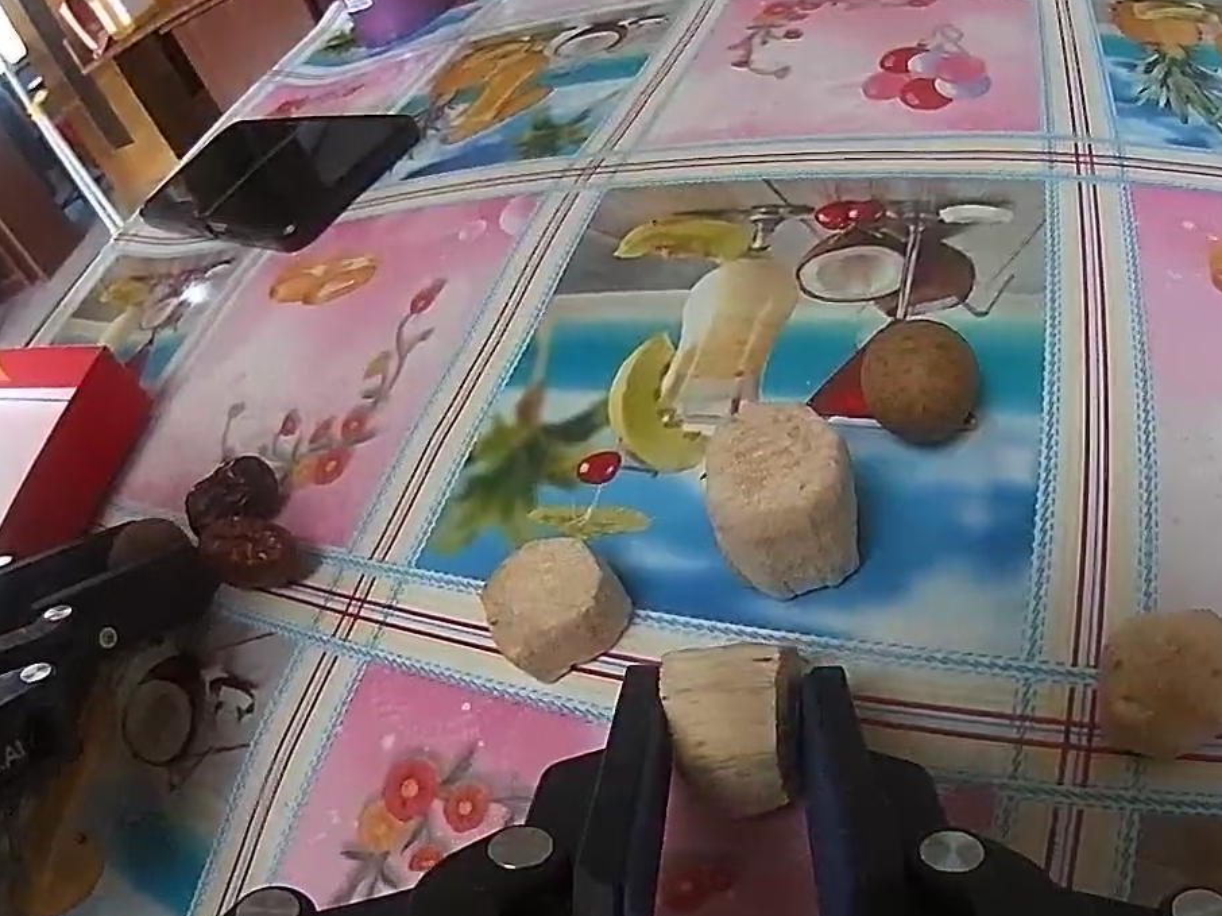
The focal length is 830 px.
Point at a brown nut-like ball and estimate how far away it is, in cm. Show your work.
Location: (915, 371)
Edges: (920, 320), (920, 443)
Size in the image = 443 - 320 = 123 px
Actual size ≈ 2.2 cm
Depth = focal length × actual size / size in the image = 830 × 2.2 / 123 = 14.8 cm
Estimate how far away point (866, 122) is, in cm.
22.5
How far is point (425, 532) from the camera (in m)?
0.17
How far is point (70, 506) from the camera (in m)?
0.20
